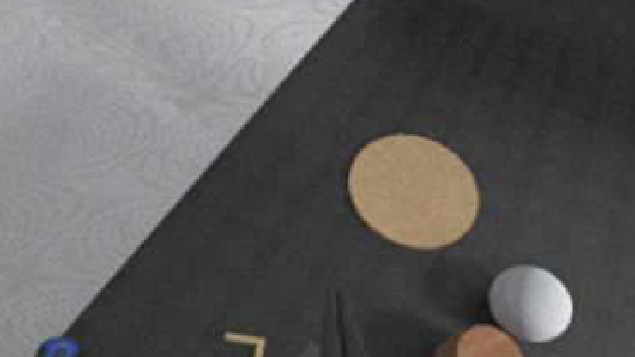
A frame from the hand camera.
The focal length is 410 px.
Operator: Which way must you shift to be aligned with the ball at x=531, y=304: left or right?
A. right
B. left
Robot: A
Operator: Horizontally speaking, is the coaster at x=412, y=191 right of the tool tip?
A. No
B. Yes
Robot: B
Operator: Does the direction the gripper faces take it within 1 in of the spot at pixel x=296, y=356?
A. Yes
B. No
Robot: B
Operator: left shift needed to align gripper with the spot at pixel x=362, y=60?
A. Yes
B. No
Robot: B
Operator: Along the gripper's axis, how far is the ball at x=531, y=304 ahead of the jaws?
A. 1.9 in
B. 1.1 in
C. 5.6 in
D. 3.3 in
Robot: A
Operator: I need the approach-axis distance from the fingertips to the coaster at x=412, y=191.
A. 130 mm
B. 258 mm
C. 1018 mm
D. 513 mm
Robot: A
